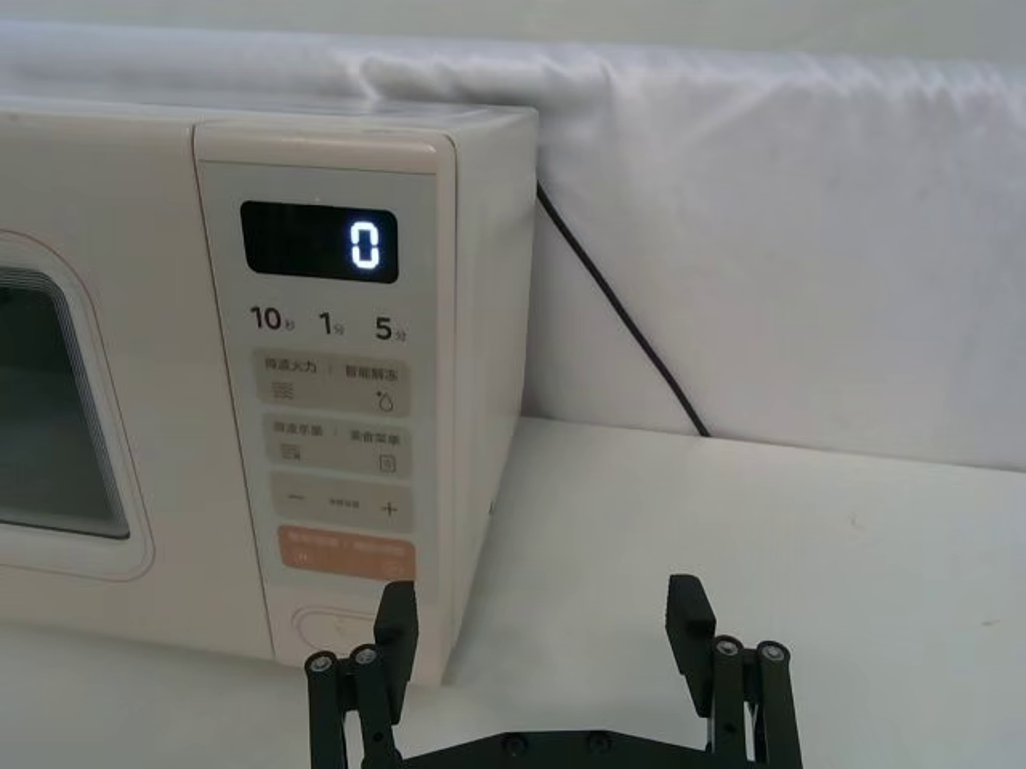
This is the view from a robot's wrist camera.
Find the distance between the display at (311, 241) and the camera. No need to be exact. 8 in
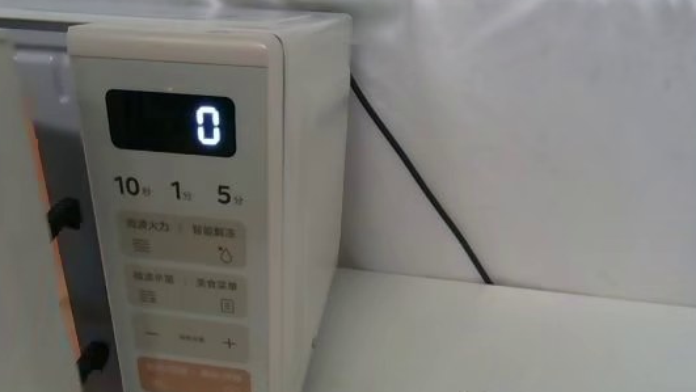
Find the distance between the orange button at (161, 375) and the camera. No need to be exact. 10 in
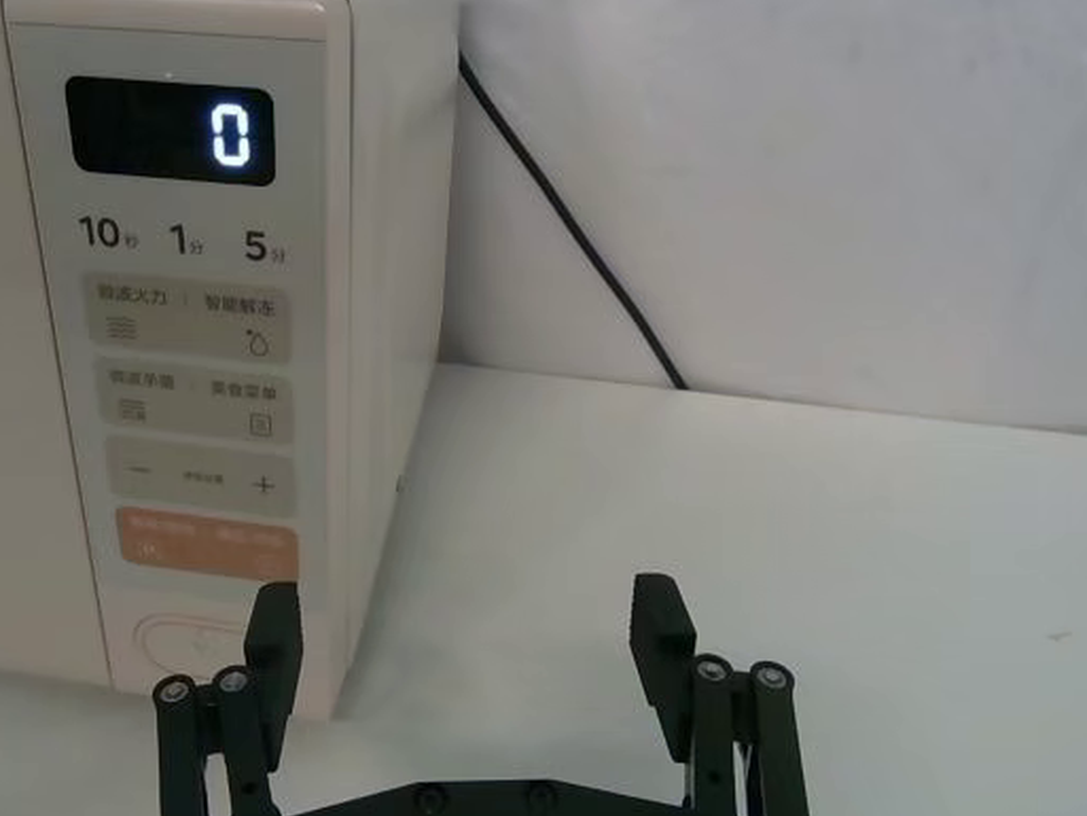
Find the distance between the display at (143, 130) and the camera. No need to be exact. 8 in
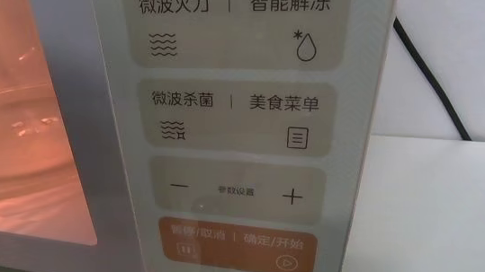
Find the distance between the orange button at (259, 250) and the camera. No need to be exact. 5 in
